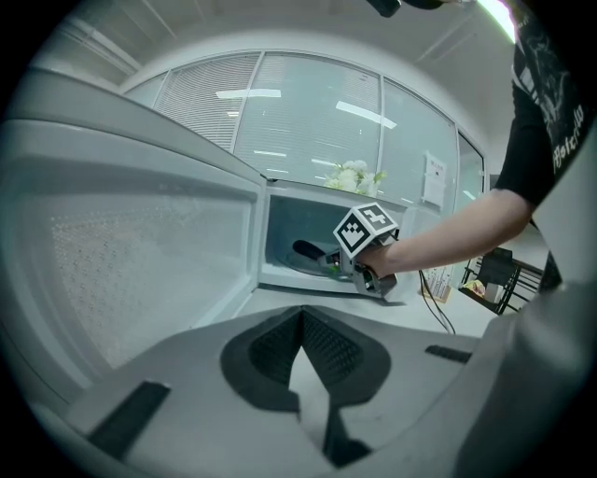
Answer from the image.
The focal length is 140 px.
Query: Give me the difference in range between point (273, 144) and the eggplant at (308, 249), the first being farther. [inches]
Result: 18.2
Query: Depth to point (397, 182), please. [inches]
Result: 37.9
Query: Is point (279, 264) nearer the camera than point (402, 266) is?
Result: No.
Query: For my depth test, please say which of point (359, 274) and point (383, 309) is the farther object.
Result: point (383, 309)
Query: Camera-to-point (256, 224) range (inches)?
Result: 10.2
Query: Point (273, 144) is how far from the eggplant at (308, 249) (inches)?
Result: 33.5
